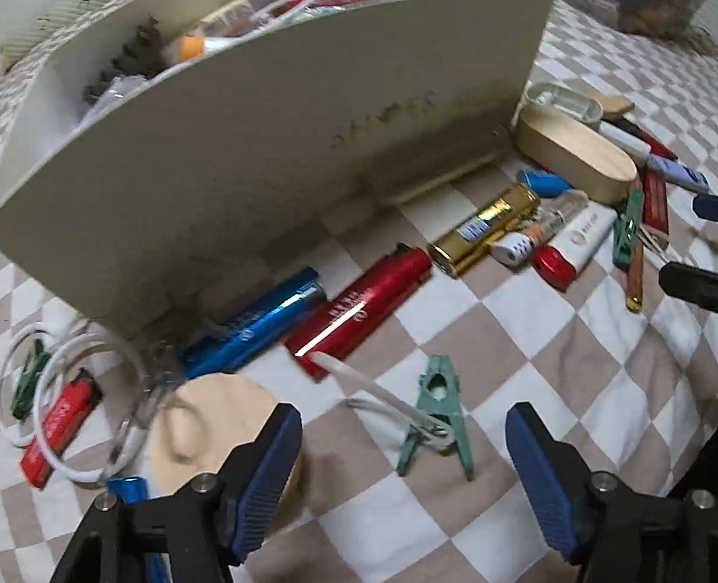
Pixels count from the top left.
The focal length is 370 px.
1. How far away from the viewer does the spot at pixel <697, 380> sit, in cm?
13.7 centimeters.
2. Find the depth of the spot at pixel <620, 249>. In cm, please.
17.0 centimeters.
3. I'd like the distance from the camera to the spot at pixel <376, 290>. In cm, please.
16.8 centimeters.
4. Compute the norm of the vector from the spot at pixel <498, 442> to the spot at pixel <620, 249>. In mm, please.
133 millimeters.
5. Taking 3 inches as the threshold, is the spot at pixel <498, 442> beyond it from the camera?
Yes.
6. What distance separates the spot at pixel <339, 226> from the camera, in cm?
19.8 centimeters.
